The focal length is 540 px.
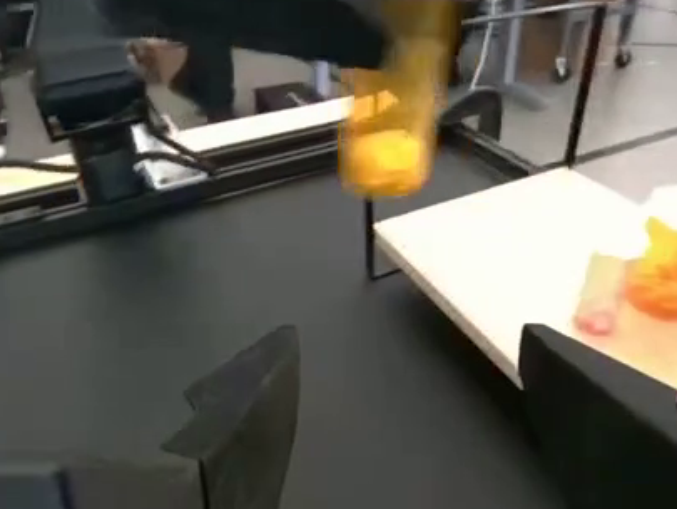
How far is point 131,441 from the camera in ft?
0.202

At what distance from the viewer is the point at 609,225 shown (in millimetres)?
392

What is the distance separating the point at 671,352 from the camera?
0.289 m

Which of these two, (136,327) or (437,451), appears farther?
(136,327)

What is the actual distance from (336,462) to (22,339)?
0.799 ft

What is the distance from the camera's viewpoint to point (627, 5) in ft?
10.793

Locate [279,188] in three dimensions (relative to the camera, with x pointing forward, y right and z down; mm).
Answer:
(551, -59, -67)

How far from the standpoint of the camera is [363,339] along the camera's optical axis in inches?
14.65

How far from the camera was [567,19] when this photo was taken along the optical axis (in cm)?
312.1

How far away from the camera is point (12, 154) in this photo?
2330 mm

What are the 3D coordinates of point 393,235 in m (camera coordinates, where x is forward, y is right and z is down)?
(0.388, 0.040, -0.014)

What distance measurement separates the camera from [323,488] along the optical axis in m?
0.283

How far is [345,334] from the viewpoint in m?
0.376

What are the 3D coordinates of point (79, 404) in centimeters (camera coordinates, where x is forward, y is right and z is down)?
(33.5, -15.8, 9.2)

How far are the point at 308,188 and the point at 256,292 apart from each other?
166mm

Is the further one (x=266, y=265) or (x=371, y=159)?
(x=266, y=265)

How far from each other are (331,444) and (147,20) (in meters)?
0.237

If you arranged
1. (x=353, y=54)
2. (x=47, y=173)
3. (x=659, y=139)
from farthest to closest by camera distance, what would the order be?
(x=659, y=139) > (x=47, y=173) > (x=353, y=54)

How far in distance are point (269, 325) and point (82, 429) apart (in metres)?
0.132

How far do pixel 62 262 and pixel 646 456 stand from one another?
477mm

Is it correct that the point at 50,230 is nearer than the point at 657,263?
No

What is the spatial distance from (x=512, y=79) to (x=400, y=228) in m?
3.121

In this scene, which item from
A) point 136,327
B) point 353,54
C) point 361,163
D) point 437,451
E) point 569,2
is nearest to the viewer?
point 353,54
